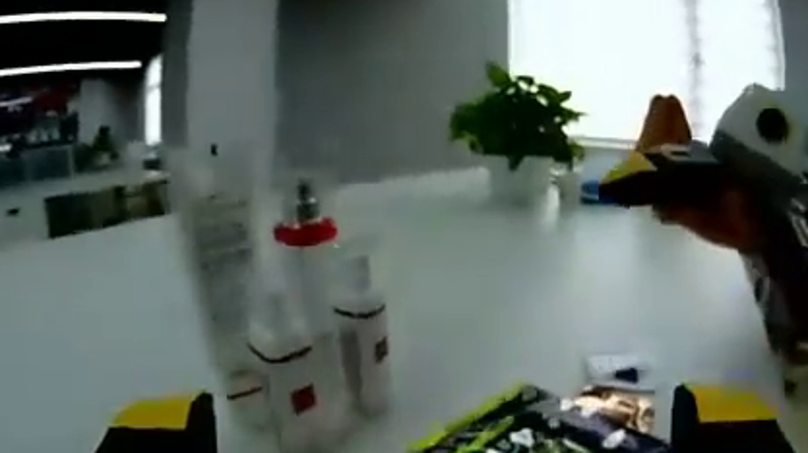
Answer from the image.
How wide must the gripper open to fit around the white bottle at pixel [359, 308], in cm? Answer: 3.0
